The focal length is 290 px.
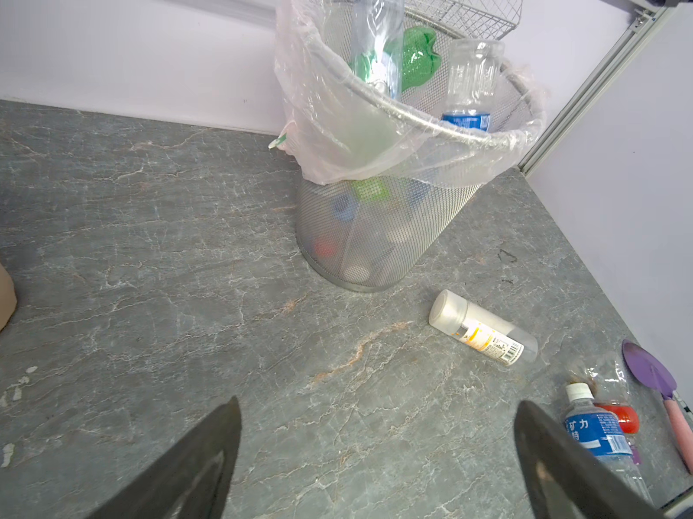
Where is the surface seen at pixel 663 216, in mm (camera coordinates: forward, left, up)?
(573, -685, 87)

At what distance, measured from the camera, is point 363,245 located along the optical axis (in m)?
0.37

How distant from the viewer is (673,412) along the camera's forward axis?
0.45m

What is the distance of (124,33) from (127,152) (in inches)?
6.48

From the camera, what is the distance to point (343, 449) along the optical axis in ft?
1.11

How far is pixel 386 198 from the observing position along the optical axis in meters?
0.30

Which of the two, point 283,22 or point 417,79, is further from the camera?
point 417,79

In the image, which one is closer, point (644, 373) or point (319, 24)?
point (319, 24)

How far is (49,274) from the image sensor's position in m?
0.37

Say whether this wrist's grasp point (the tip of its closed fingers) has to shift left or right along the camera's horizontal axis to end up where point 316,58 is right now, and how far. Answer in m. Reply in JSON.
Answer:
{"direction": "left", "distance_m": 0.030}

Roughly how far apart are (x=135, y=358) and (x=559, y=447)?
1.305ft

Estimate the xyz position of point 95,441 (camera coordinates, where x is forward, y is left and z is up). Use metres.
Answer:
(0.299, 0.235, -0.161)

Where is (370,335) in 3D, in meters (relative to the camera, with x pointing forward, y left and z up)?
(0.422, -0.037, -0.102)

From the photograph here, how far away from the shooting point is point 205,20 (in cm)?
47.3

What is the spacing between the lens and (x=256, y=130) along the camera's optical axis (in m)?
0.61

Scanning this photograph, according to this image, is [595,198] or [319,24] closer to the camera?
[319,24]

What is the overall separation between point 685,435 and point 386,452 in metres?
0.51

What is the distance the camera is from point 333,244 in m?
0.39

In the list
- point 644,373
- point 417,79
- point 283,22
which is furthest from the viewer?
point 644,373

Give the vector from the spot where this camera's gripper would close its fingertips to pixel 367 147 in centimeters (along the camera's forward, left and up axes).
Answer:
(15.3, -1.2, 13.9)

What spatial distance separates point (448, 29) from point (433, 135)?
258mm

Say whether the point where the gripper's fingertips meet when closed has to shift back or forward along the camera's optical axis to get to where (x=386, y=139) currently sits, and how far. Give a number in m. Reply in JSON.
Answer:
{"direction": "forward", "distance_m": 0.140}

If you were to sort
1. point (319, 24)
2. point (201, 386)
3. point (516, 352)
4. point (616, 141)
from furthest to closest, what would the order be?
point (616, 141)
point (516, 352)
point (201, 386)
point (319, 24)

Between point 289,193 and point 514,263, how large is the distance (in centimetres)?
47.0

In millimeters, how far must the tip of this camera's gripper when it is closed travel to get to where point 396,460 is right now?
307

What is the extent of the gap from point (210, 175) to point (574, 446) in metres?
0.55

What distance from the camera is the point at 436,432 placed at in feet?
1.22
